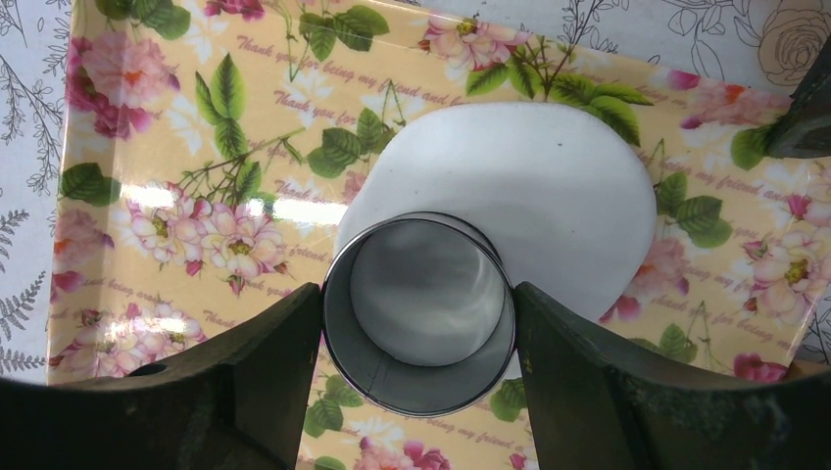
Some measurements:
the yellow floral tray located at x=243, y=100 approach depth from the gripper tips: 73 mm
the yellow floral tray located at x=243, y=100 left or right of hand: left
